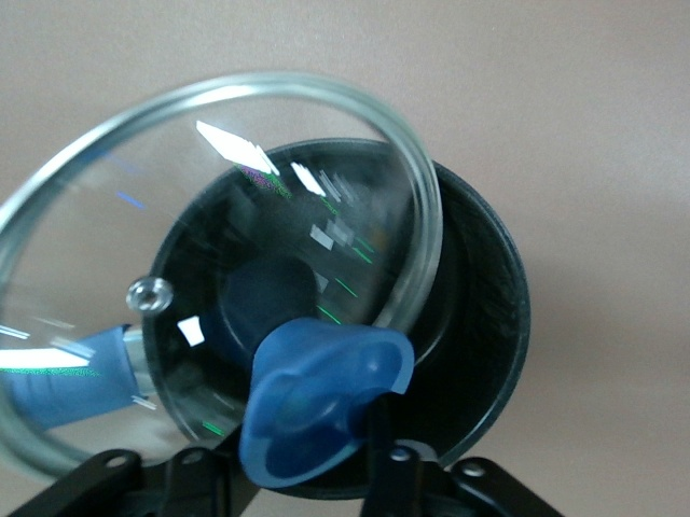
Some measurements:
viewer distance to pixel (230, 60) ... 22 cm.
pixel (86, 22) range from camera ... 21 cm.
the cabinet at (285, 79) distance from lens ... Not in the image.
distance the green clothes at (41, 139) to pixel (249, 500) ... No green clothes in view.
